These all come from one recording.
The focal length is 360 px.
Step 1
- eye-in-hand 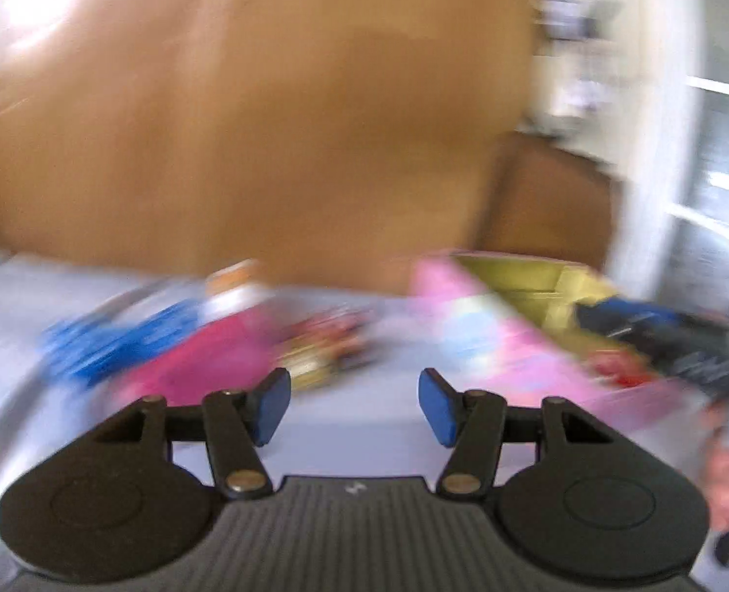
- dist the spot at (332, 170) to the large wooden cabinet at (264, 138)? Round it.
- 9 cm
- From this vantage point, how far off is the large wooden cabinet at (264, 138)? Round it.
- 37 cm
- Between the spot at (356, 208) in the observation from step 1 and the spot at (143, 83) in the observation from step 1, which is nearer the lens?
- The spot at (143, 83) in the observation from step 1
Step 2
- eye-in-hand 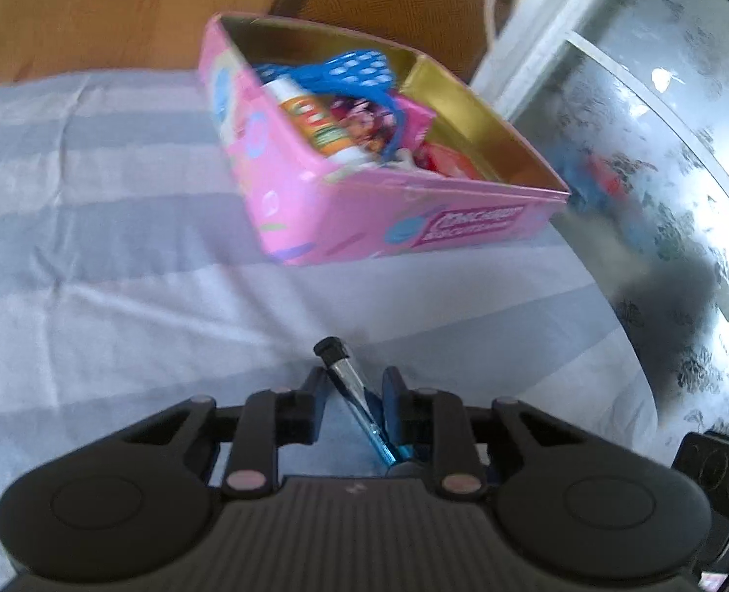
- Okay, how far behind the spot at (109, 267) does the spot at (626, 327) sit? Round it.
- 33 cm
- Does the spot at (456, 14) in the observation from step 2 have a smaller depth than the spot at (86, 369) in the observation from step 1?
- No
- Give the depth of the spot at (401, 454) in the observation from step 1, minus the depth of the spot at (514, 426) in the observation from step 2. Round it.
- 16 cm
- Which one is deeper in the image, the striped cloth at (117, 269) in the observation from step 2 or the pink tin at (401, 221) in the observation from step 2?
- The pink tin
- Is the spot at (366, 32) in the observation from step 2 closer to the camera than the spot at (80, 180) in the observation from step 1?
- No
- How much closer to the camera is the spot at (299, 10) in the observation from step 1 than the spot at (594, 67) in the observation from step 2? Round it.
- 10 cm
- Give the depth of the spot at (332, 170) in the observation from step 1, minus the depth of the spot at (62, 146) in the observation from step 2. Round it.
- 24 cm
